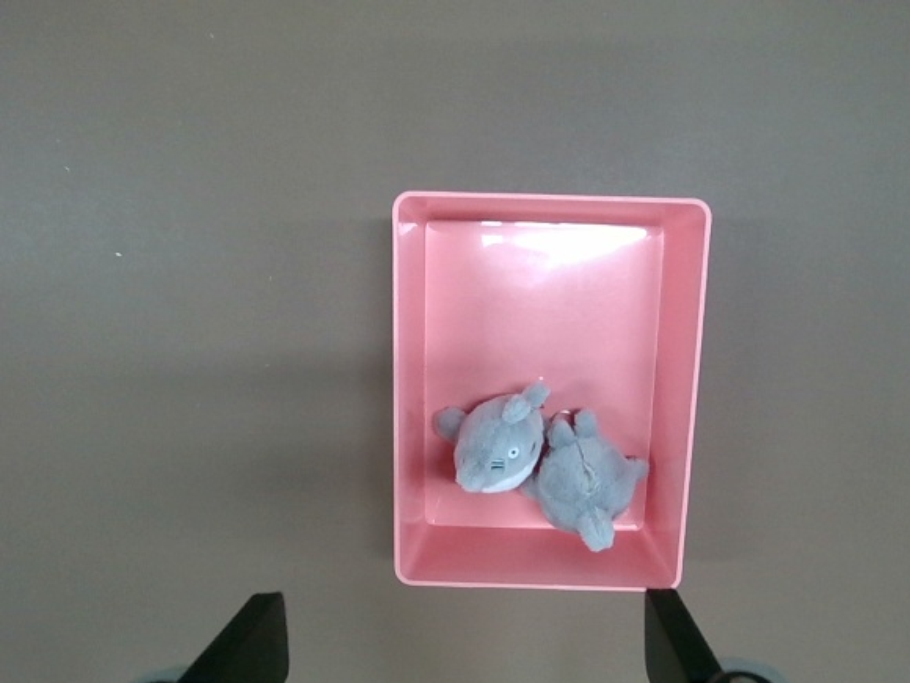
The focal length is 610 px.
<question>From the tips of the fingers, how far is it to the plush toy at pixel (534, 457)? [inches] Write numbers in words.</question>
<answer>fifteen inches</answer>
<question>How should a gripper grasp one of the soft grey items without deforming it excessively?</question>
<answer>Grasp its body gently, using light pressure.</answer>
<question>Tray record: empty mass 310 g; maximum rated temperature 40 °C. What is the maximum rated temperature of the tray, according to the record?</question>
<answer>40 °C</answer>
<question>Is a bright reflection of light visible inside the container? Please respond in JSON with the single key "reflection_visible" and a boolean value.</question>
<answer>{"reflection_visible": true}</answer>
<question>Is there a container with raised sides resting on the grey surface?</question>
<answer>Yes, a container with raised sides is resting on the grey surface.</answer>
